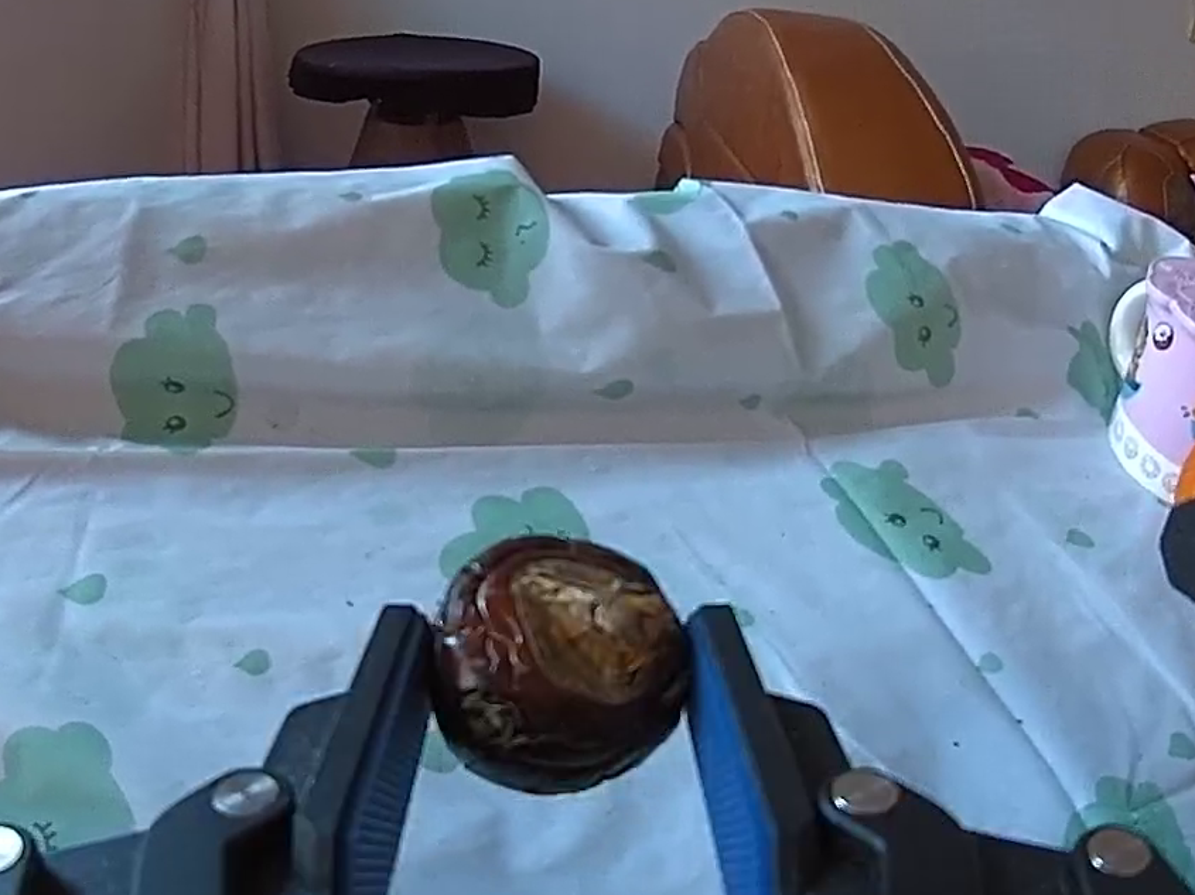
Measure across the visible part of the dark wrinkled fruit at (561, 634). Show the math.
Physical size ≈ 3.5 cm
Endpoints: (554, 794), (566, 540)
Size in the image = √((566 − 554)² + (794 − 540)²) = 254 px
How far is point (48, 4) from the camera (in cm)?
137.3
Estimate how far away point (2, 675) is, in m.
0.172
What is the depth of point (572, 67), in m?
2.250
